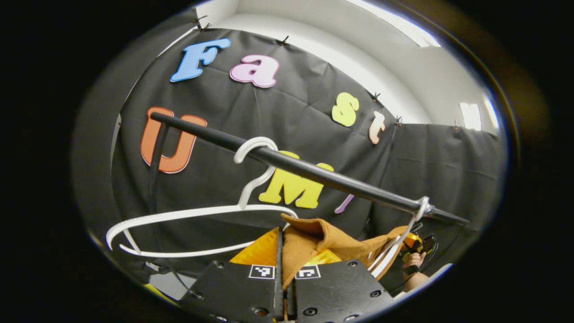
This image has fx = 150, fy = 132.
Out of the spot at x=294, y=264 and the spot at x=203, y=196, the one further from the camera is the spot at x=203, y=196.
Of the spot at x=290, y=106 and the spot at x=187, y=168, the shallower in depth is the spot at x=187, y=168.
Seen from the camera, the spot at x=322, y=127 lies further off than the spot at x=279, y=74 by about 13.7 centimetres.
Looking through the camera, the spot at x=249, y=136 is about 55.7 centimetres away.
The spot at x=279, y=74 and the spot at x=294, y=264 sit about 71.6 centimetres from each other.
